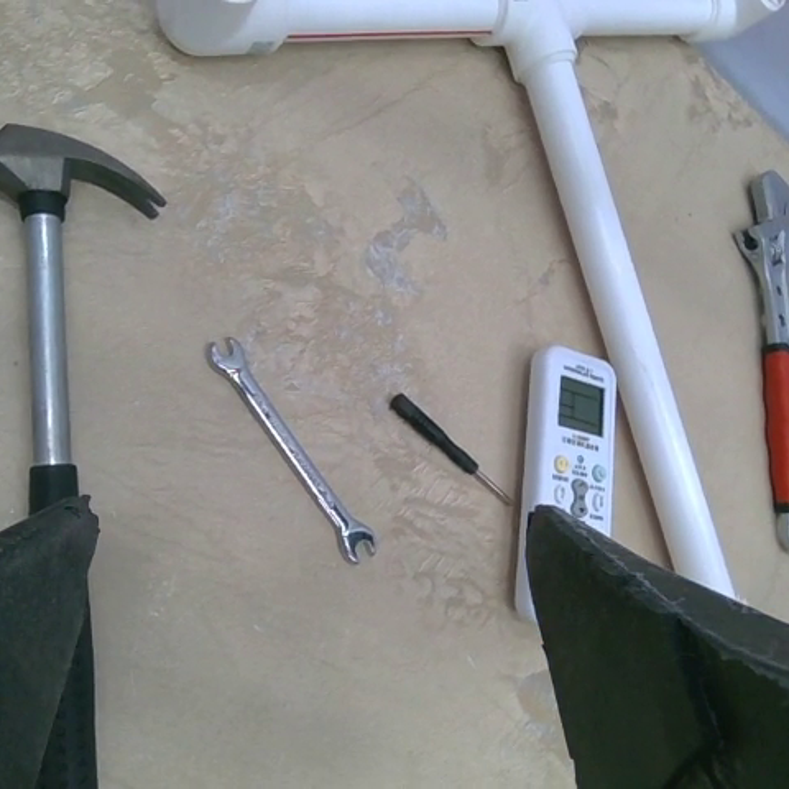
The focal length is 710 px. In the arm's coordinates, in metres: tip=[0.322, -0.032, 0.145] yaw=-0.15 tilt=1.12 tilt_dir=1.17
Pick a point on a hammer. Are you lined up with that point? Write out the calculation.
Hammer: at (27, 163)
Spot straight below the gripper: (164, 533)
Offset right in the image ≈ -0.060 m
Offset up in the image ≈ 0.120 m
Image right, in the arm's axes = (cos(yaw), sin(yaw)) = (cos(-0.15), sin(-0.15)) = (0.989, -0.149)
Image up, in the arm's axes = (-sin(yaw), cos(yaw)) = (0.149, 0.989)
Move = offset right × image right + offset up × image up = -0.060 × (0.989, -0.149) + 0.120 × (0.149, 0.989) = (-0.041, 0.128) m
New position = tip + move = (0.322, -0.032) + (-0.041, 0.128) = (0.281, 0.096) m
Length of the move = √((-0.041)² + 0.128²) = 0.134 m
Lined up (within 0.02 m)? 0.134 ≥ 0.02, so no
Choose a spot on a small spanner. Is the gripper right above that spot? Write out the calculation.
Small spanner: at (229, 362)
Spot straight below the gripper: (164, 533)
Offset right in the image ≈ 0.020 m
Offset up in the image ≈ 0.066 m
Image right, in the arm's axes = (cos(yaw), sin(yaw)) = (cos(-0.15), sin(-0.15)) = (0.989, -0.149)
Image up, in the arm's axes = (-sin(yaw), cos(yaw)) = (0.149, 0.989)
Move = offset right × image right + offset up × image up = 0.020 × (0.989, -0.149) + 0.066 × (0.149, 0.989) = (0.030, 0.062) m
New position = tip + move = (0.322, -0.032) + (0.030, 0.062) = (0.352, 0.030) m
Length of the move = √(0.030² + 0.062²) = 0.069 m
Lined up (within 0.02 m)? 0.069 ≥ 0.02, so no
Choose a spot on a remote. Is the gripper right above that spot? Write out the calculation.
Remote: at (567, 461)
Spot straight below the gripper: (164, 533)
Offset right in the image ≈ 0.182 m
Offset up in the image ≈ 0.036 m
Image right, in the arm's axes = (cos(yaw), sin(yaw)) = (cos(-0.15), sin(-0.15)) = (0.989, -0.149)
Image up, in the arm's axes = (-sin(yaw), cos(yaw)) = (0.149, 0.989)
Move = offset right × image right + offset up × image up = 0.182 × (0.989, -0.149) + 0.036 × (0.149, 0.989) = (0.185, 0.008) m
New position = tip + move = (0.322, -0.032) + (0.185, 0.008) = (0.507, -0.024) m
Length of the move = √(0.185² + 0.008²) = 0.185 m
Lined up (within 0.02 m)? 0.185 ≥ 0.02, so no
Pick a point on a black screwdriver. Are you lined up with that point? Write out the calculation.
Black screwdriver: at (403, 406)
Spot straight below the gripper: (164, 533)
Offset right in the image ≈ 0.101 m
Offset up in the image ≈ 0.057 m
Image right, in the arm's axes = (cos(yaw), sin(yaw)) = (cos(-0.15), sin(-0.15)) = (0.989, -0.149)
Image up, in the arm's axes = (-sin(yaw), cos(yaw)) = (0.149, 0.989)
Move = offset right × image right + offset up × image up = 0.101 × (0.989, -0.149) + 0.057 × (0.149, 0.989) = (0.108, 0.041) m
New position = tip + move = (0.322, -0.032) + (0.108, 0.041) = (0.430, 0.009) m
Length of the move = √(0.108² + 0.041²) = 0.116 m
Lined up (within 0.02 m)? 0.116 ≥ 0.02, so no
